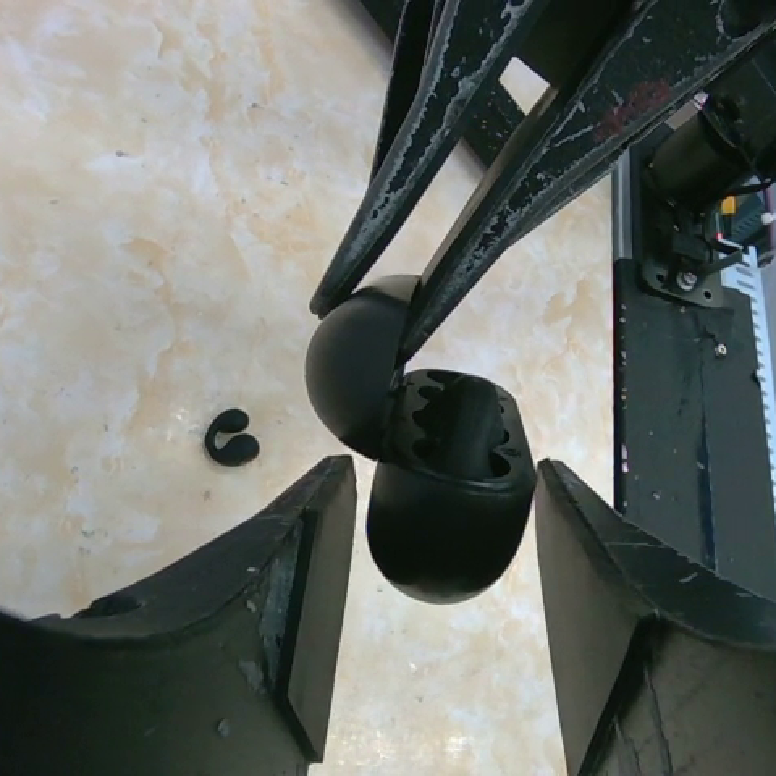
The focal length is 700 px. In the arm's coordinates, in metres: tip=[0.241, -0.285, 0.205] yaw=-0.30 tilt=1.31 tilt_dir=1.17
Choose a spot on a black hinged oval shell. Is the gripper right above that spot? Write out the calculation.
Black hinged oval shell: pixel (450, 501)
Where the gripper would land: (439, 478)
Gap right in the image ~ -0.017 m
Gap up in the image ~ -0.019 m
Image right, in the arm's axes = (cos(yaw), sin(yaw)) = (cos(-0.30), sin(-0.30)) = (0.955, -0.296)
Image up, in the arm's axes = (-sin(yaw), cos(yaw)) = (0.296, 0.955)
Move = gap right * image right + gap up * image up = -0.017 * (0.955, -0.296) + (-0.019) * (0.296, 0.955) = (-0.022, -0.013) m
Target = tip + move = (0.241, -0.285) + (-0.022, -0.013) = (0.219, -0.298) m
Distance to move = sqrt((-0.022)**2 + (-0.013)**2) = 0.026 m
Lined up (within 0.02 m)? 0.026 >= 0.02, so no
